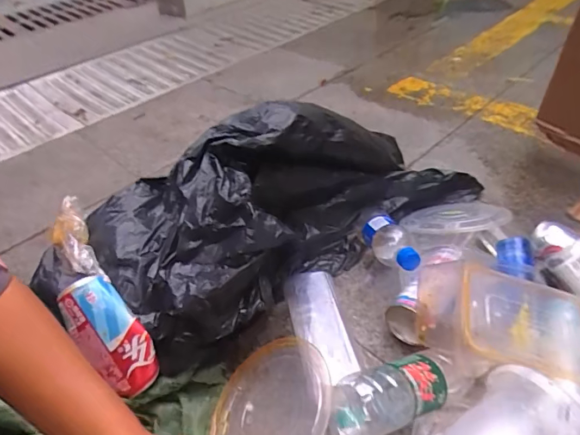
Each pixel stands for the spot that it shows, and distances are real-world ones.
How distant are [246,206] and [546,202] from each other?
0.605m

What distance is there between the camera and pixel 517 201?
0.812 metres

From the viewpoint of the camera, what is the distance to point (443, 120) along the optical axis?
3.360 feet

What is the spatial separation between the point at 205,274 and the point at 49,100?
1.043 metres

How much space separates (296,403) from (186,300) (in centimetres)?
18.6

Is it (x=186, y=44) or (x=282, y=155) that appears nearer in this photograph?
(x=282, y=155)

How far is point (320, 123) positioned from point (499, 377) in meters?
0.395

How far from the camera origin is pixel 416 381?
45.7 cm

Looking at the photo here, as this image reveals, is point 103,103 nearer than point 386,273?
No

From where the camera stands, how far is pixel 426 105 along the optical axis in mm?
1089

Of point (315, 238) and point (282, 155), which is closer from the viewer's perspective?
point (282, 155)

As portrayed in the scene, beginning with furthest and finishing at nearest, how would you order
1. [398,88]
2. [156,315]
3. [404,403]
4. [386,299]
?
1. [398,88]
2. [386,299]
3. [156,315]
4. [404,403]

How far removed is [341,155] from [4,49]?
147.6 centimetres

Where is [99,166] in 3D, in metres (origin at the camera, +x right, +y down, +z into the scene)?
(-0.445, -0.119, 0.992)

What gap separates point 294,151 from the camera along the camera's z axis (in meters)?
0.614

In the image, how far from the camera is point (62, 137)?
105.1 cm

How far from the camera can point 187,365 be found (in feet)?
1.695

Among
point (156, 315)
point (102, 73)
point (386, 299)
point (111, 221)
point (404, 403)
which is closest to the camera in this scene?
point (404, 403)

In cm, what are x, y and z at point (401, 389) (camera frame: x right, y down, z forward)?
(11.9, 18.2, 44.9)

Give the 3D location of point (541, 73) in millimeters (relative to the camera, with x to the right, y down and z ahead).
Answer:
(724, -414, 1220)

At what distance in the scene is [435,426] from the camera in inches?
20.13

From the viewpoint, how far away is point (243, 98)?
123.2cm

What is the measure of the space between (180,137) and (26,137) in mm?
388
